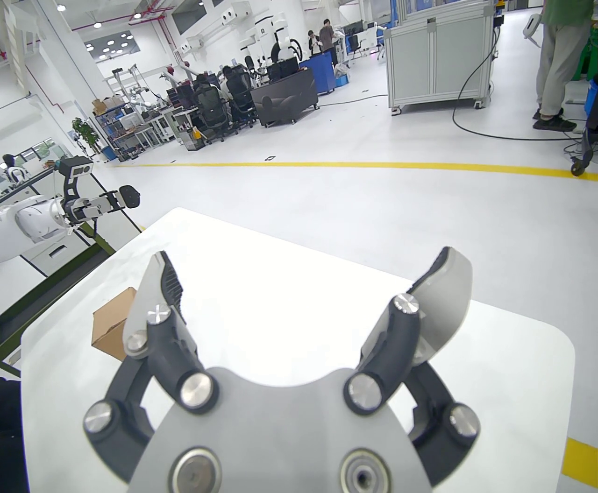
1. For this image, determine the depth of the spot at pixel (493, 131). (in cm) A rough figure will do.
approx. 180 cm
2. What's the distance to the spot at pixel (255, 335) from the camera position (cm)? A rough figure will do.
approx. 35 cm
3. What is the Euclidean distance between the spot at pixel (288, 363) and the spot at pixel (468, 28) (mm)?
approx. 2834 mm
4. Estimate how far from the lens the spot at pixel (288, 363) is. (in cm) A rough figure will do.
approx. 31 cm
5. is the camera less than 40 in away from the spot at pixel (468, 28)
no
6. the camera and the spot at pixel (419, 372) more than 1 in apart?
yes
